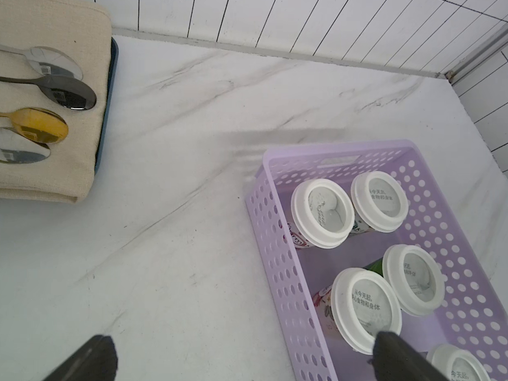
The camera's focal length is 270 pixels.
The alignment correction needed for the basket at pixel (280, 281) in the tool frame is 48 mm right and 123 mm down.
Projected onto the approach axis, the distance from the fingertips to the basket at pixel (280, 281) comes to 154 mm.
